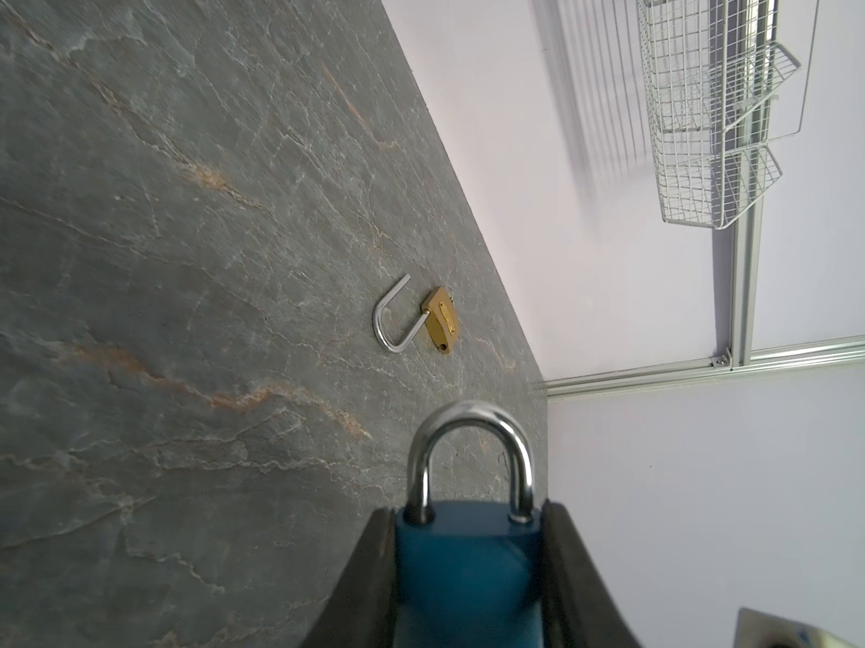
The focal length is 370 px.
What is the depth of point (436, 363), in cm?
39.1
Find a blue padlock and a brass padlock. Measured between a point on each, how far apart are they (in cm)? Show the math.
Blue padlock: at (466, 546), depth ≈ 8.0 cm
Brass padlock: at (444, 328), depth ≈ 39.0 cm
Offset in the image plane ≈ 4.3 cm
Depth offset = 39.0 − 8.0 = 31.0 cm
Straight-line distance = √(offset in the image plane² + depth offset²) = √(4.3² + 31.0²) = 31.3 cm
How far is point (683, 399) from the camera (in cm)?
77.2
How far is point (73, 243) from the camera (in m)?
0.143
